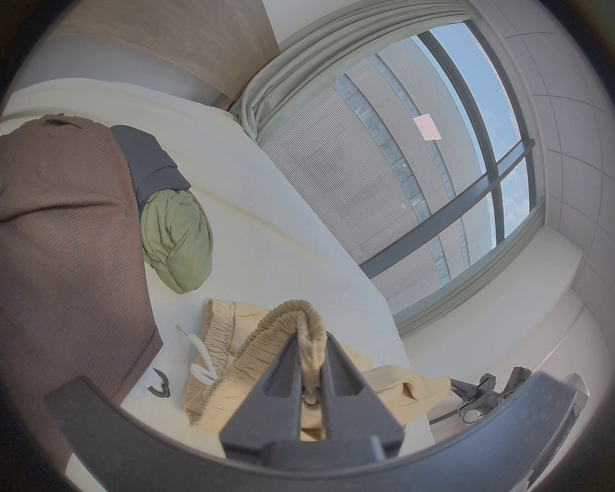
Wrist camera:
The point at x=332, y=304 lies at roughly 45.9 cm from the camera.
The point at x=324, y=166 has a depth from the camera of 107.5 cm.
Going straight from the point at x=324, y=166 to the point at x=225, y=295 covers 108.8 cm.
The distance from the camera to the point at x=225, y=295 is 20.9 cm.
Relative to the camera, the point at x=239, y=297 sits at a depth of 22.6 cm.
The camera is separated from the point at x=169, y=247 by 14.7 cm.
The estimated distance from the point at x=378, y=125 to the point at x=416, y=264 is 121.9 cm.
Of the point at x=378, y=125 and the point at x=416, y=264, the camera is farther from the point at x=416, y=264.
